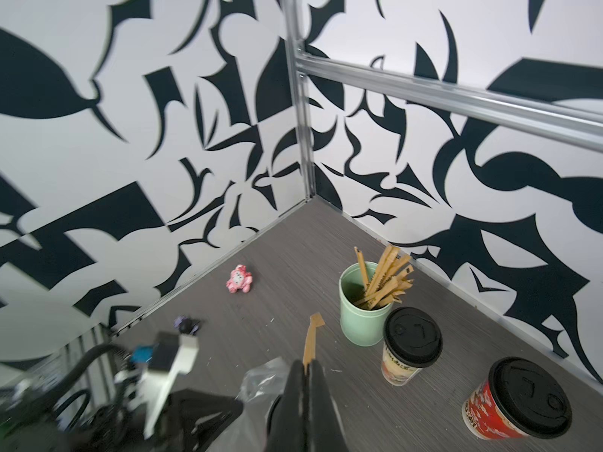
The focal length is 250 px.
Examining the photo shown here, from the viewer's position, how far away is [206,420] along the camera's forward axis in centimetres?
32.8

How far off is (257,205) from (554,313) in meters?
0.767

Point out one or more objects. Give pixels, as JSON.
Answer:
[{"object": "wrapped straw", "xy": [311, 337]}]

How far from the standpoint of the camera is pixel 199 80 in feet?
1.847

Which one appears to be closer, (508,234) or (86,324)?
(508,234)

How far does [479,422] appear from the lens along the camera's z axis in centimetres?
39.8

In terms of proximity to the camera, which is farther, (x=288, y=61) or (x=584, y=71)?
(x=288, y=61)

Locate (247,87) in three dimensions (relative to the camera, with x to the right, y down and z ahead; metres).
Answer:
(-0.135, -0.321, 0.635)

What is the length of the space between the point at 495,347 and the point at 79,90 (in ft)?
3.031

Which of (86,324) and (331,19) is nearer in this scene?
(331,19)

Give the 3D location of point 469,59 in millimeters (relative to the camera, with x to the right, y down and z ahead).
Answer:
(268, -247, 397)

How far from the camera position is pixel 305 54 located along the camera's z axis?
640 millimetres

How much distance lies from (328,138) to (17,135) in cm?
63.9

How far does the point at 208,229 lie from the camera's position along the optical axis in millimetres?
759

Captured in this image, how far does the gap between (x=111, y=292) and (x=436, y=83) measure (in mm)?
853

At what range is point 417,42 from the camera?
0.443 m

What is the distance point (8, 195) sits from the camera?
45.4cm

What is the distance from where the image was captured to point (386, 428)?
1.509ft
